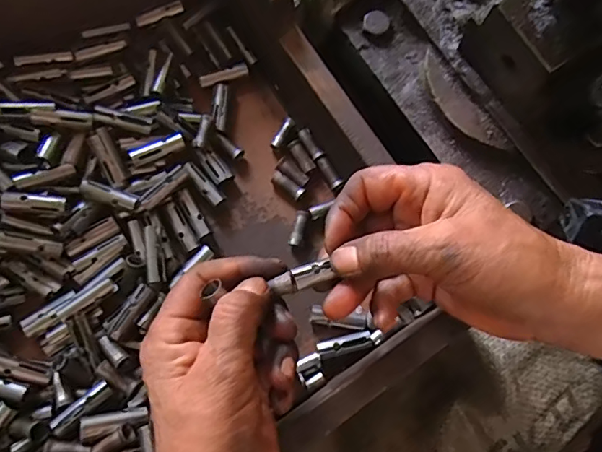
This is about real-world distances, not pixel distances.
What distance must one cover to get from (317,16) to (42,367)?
0.299m

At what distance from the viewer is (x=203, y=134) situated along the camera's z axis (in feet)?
1.125

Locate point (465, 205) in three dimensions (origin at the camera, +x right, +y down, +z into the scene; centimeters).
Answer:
(7.8, -1.0, 23.7)

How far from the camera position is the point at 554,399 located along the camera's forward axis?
33.4 cm

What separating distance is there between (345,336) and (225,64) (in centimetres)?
21.6

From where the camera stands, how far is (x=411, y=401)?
0.345 m

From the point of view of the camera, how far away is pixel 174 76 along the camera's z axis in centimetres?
36.3

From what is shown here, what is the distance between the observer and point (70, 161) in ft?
1.080

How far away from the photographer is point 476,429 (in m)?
0.328

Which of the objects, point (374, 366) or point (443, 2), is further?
point (443, 2)

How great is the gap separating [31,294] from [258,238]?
0.496 feet

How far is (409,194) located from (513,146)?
118mm

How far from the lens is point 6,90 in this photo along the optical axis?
0.325 metres

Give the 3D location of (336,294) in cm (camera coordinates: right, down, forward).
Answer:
(1.8, 3.4, 25.0)

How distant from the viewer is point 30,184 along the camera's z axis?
31.6 centimetres

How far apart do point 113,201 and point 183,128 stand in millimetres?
70

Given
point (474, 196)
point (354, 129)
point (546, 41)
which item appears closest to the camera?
point (474, 196)

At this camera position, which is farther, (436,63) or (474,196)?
(436,63)

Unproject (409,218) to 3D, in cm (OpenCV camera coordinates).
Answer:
(5.7, -0.4, 26.2)

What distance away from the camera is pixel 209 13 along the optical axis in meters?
0.381

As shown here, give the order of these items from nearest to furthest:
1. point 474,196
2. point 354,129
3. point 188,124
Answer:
point 474,196, point 354,129, point 188,124

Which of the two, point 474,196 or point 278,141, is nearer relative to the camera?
point 474,196

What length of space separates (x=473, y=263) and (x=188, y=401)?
5.40 inches
